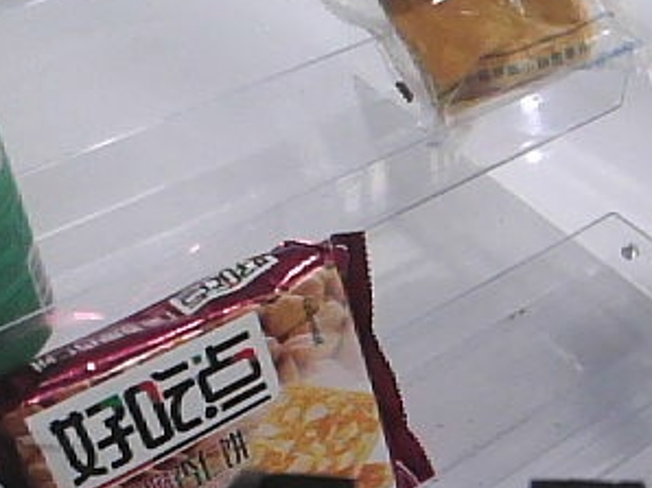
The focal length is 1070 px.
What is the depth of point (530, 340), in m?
0.53
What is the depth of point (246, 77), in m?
0.69
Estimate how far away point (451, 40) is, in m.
0.44
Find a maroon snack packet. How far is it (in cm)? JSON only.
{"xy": [257, 368], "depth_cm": 36.9}
